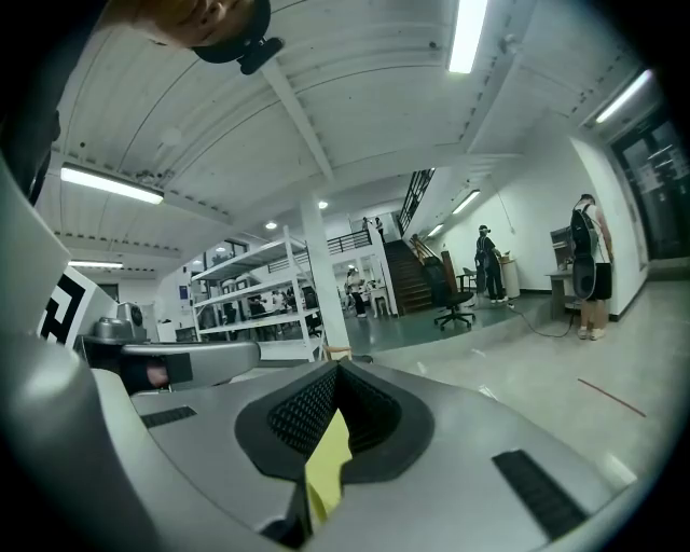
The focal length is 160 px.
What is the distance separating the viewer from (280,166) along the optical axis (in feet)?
5.603

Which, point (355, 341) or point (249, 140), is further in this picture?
point (355, 341)

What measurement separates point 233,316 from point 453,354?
148.78 inches

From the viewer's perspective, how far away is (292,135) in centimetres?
131.2

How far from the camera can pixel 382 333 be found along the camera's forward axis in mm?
2574

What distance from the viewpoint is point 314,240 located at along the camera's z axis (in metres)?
2.063

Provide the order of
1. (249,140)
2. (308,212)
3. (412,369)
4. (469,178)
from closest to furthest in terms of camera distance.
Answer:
(249,140) → (412,369) → (308,212) → (469,178)

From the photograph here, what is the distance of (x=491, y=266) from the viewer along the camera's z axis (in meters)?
2.396

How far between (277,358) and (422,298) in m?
3.382

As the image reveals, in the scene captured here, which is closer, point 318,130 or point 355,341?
point 318,130

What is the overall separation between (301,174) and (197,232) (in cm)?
224.6

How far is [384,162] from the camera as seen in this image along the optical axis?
187.1 cm

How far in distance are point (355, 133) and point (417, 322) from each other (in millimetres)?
2906

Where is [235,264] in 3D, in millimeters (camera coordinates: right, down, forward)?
(-1367, -181, 1861)

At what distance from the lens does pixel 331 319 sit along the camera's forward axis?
1.985m

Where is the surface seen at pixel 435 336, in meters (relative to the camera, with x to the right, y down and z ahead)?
(1.200, 0.756, 1.893)

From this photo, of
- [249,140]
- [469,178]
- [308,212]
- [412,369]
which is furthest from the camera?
[469,178]

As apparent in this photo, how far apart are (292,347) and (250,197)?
2.198 m

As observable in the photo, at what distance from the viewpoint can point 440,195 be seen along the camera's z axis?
2.961 meters

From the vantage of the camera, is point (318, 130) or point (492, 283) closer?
point (318, 130)

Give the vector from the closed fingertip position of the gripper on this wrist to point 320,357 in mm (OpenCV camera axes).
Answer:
(-238, 822, 1598)

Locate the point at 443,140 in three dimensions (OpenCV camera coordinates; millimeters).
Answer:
(1359, -1864, 1593)

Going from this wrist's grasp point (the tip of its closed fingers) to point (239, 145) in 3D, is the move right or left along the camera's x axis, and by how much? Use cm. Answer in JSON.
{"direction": "left", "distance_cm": 103.7}

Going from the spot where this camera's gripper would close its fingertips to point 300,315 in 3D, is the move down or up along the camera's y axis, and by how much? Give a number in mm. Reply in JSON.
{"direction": "down", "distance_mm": 307}

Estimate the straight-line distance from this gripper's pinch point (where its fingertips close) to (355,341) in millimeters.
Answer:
2565

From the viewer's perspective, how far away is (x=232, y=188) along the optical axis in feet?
5.814

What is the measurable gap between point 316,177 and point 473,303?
11.812 ft
